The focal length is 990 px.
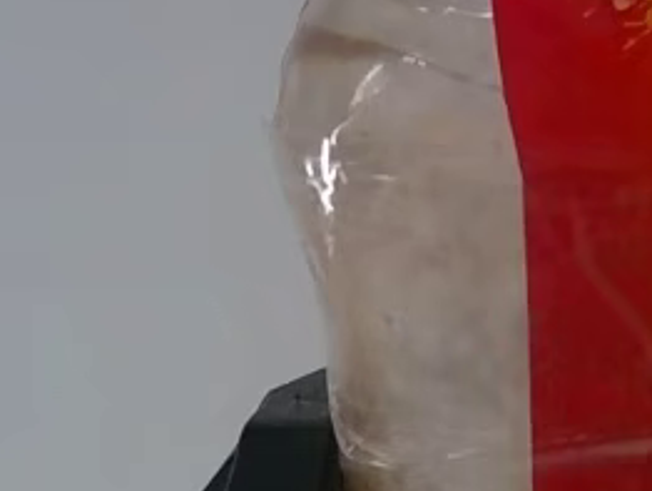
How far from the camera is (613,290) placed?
0.06 m

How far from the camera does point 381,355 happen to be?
69mm

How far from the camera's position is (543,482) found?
6.7 centimetres

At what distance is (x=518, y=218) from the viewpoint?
0.198 feet

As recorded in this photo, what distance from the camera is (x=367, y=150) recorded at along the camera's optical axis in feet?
0.21

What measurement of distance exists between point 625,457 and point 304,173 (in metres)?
0.03

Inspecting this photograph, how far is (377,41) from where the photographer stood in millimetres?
68

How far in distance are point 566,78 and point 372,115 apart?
0.042ft

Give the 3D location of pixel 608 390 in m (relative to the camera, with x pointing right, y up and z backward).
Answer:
(0.019, -0.010, -0.063)

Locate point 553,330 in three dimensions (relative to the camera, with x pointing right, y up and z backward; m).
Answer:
(0.015, -0.005, -0.063)

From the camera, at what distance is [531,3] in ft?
0.20

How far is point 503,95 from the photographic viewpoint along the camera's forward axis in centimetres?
6.2

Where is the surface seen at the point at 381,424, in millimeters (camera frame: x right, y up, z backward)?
(4, -13, -71)

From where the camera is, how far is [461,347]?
6.6 cm
